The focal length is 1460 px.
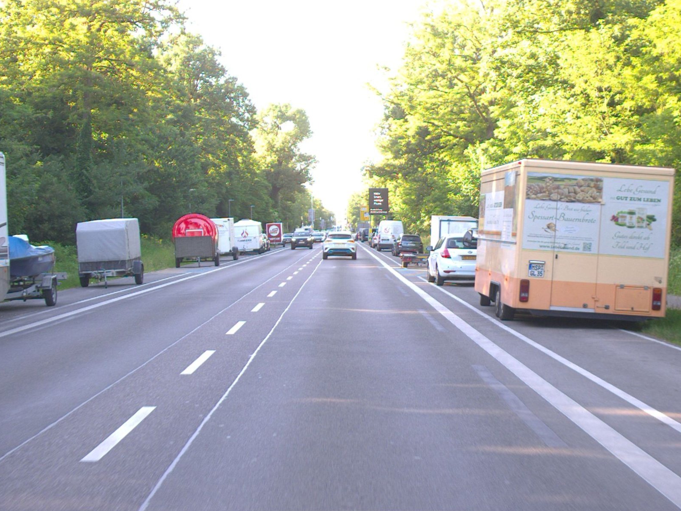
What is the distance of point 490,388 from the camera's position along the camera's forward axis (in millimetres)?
14196

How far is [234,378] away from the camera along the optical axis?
15.0 m

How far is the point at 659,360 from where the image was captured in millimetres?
17911

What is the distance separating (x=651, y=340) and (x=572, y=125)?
37.7 m

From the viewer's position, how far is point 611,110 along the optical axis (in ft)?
190

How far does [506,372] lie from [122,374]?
162 inches

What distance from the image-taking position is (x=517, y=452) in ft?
33.4

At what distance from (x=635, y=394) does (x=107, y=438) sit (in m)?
5.42

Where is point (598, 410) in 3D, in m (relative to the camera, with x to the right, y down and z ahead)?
(2.24, 1.33, 12.68)

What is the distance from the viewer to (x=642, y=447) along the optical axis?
34.1 feet

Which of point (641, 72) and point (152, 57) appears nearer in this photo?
point (641, 72)

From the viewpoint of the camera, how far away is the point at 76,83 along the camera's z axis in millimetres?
73732

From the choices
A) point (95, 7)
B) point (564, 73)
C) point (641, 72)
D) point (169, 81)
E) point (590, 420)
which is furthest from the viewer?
point (169, 81)

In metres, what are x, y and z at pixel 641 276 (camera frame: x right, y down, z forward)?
(4.87, 0.33, 23.61)

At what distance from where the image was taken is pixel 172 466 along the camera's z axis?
30.9 feet

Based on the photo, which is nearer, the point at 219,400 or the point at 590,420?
the point at 590,420

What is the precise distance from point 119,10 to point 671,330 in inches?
2127

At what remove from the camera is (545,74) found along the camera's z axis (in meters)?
64.3

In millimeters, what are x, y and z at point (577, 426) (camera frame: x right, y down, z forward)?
(1876, 1340, 11557)

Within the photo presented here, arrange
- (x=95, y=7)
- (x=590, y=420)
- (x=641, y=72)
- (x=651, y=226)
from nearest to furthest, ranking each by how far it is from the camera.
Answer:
(x=590, y=420), (x=651, y=226), (x=641, y=72), (x=95, y=7)

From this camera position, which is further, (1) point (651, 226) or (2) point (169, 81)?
(2) point (169, 81)

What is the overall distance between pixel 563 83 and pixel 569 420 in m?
50.4

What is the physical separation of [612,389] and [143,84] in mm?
62629
